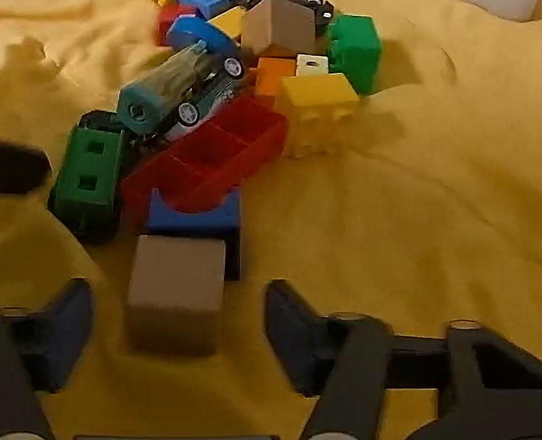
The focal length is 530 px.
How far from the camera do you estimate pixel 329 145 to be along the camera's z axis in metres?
0.24

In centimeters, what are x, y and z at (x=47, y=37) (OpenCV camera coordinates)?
(-12.9, -10.6, 27.8)

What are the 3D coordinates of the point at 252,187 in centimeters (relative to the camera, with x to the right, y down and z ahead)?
(-0.8, -1.4, 22.6)

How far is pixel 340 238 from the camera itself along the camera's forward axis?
214mm

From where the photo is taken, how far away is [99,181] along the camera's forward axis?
0.19 m

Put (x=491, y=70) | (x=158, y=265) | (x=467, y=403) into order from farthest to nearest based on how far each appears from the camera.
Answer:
(x=491, y=70), (x=158, y=265), (x=467, y=403)

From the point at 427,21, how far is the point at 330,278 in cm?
21.8

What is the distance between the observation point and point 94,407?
0.519 feet

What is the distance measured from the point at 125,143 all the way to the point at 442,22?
0.24m

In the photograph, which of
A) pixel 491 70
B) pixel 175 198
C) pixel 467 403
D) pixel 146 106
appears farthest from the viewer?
pixel 491 70

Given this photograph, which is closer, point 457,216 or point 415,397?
point 415,397

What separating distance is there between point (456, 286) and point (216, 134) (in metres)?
0.12

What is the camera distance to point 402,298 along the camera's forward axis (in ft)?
0.65

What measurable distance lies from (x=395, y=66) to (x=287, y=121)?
0.335 feet

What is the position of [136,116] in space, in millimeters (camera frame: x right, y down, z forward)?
(-56, -43, 216)

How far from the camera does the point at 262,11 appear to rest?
0.26 meters

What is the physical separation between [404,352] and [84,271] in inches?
5.06

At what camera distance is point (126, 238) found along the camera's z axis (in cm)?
20.1

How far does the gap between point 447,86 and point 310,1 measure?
0.10 meters

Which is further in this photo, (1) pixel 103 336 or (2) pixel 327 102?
(2) pixel 327 102

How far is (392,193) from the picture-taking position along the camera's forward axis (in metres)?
0.23

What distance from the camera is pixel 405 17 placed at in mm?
329

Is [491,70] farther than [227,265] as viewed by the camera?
Yes
